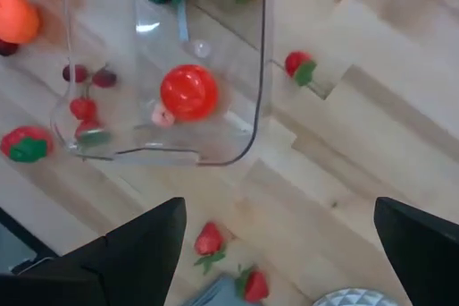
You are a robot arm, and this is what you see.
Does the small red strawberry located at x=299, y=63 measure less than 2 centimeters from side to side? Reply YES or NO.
NO
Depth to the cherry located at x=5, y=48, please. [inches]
Roughly 13.3 inches from the viewpoint.
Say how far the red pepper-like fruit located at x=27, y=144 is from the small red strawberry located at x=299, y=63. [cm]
Looks like 31.5 centimeters.
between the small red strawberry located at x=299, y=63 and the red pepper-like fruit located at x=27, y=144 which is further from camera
the red pepper-like fruit
